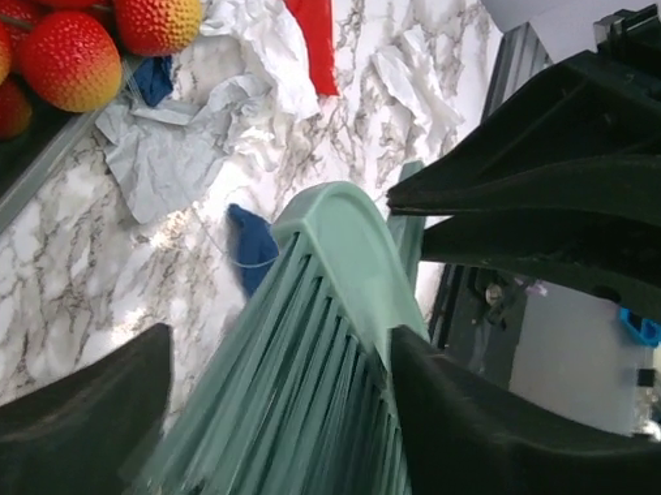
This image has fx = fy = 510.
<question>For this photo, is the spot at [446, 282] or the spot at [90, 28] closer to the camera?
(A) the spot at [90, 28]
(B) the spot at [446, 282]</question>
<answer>A</answer>
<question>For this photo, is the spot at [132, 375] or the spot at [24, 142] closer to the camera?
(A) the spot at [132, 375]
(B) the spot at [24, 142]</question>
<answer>A</answer>
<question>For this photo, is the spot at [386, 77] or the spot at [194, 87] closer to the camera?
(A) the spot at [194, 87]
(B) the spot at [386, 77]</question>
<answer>A</answer>
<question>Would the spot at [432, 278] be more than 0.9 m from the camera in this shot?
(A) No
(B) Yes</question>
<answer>A</answer>
